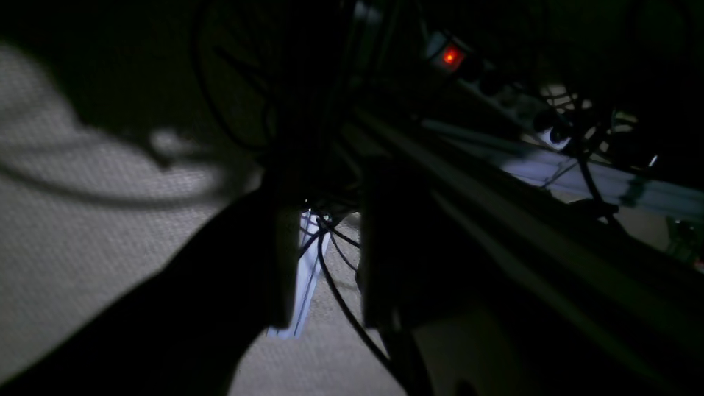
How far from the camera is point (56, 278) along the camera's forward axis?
1.631 ft

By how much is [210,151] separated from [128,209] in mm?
126

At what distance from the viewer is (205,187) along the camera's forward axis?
18.91 inches

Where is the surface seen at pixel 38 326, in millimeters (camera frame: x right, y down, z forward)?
(-425, 174, 518)

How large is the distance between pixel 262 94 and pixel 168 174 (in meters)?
0.148

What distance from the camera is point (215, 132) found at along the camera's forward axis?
45.9 centimetres

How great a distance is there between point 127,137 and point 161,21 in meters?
0.132

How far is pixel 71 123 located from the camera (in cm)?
43.6

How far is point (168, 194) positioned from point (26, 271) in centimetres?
21.4

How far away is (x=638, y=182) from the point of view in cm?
47.4

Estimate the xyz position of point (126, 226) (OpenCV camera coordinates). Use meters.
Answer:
(-0.280, 0.035, 0.485)

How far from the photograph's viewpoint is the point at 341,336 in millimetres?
572

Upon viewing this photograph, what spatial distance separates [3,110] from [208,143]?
0.716 feet

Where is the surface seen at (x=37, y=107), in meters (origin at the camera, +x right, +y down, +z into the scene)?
(-0.342, -0.099, 0.427)

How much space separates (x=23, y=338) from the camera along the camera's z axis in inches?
20.55

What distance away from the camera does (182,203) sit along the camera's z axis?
1.588 feet

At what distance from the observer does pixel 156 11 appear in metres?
0.411

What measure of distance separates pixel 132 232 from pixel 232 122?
19.1 centimetres
